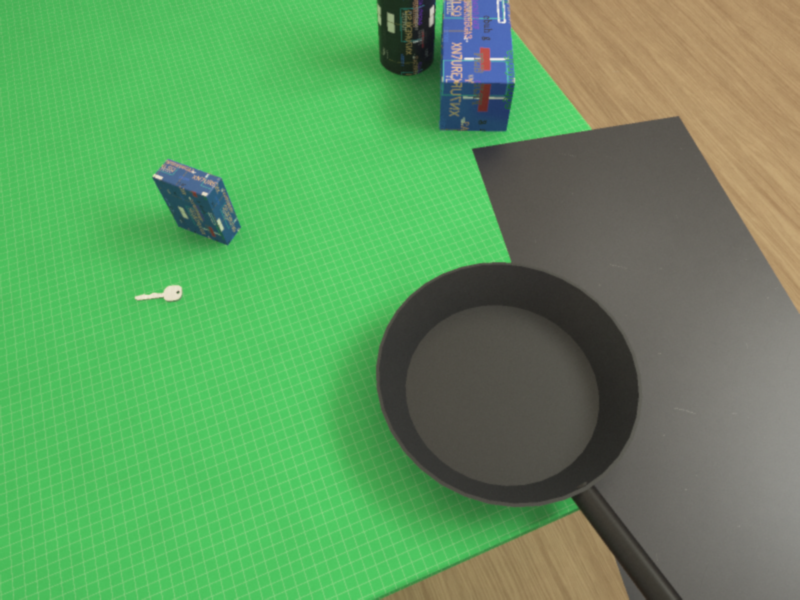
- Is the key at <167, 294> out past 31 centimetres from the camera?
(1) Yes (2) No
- (1) Yes
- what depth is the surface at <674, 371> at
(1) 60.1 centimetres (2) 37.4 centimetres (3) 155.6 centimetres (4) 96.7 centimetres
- (1) 60.1 centimetres
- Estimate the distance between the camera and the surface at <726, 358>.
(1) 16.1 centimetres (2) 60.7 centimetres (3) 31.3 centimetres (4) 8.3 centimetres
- (2) 60.7 centimetres
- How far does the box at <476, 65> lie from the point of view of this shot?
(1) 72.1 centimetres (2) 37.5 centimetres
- (1) 72.1 centimetres
